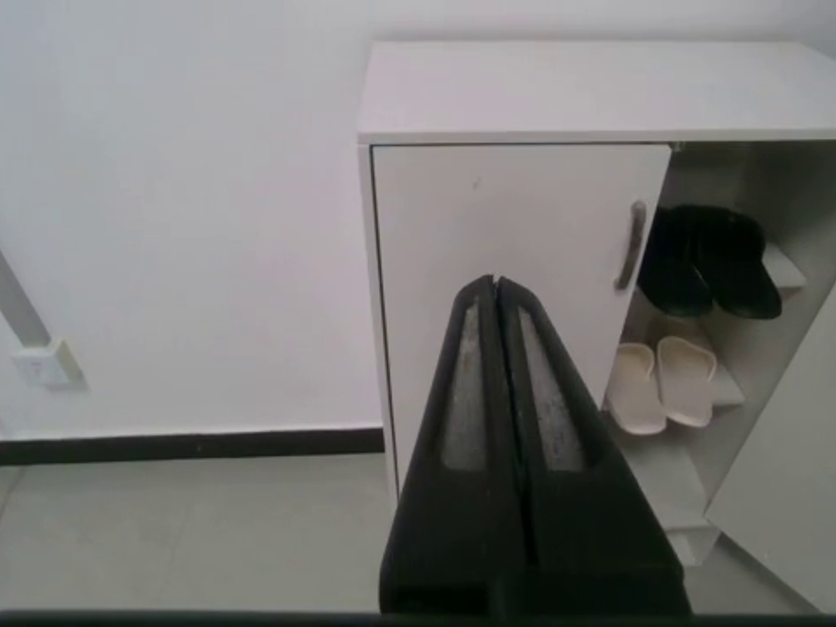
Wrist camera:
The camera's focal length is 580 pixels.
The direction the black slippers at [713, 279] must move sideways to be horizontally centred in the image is left.
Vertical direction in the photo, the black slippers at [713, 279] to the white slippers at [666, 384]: down.
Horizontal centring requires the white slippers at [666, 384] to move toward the left.
